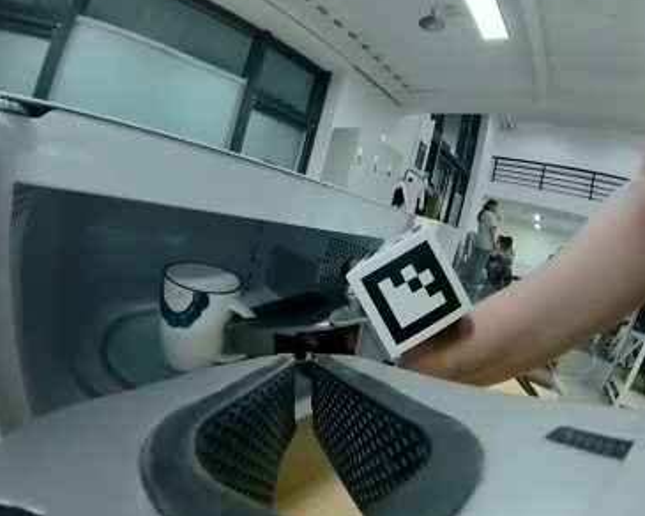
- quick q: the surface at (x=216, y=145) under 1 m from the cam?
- No.
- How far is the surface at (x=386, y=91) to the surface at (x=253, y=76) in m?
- Close to 1.82 m.
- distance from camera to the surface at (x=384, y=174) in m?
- Around 2.96 m.
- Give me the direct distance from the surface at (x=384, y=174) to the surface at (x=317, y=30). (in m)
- I get 1.72 m.
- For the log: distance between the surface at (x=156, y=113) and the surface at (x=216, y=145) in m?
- roughly 0.65 m
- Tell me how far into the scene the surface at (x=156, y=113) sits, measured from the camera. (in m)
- 1.88 m, roughly.
